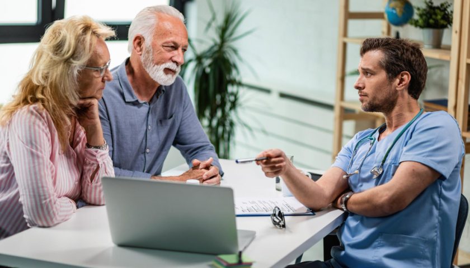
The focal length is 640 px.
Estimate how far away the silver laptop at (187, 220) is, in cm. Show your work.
Endpoints: (107, 219), (254, 232)
Real span ≈ 38.5 cm
Span in the image = √((254 - 107)² + (232 - 219)²) = 148 px
Distance = focal length × real span / span in the image = 640 × 38.5 / 148 = 166.5 cm
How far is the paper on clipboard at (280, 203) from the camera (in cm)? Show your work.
Endpoints: (235, 211), (311, 210)
Real span ≈ 25.5 cm
Span in the image = √((311 - 235)² + (211 - 210)²) = 76 px
Distance = focal length × real span / span in the image = 640 × 25.5 / 76 = 214.7 cm
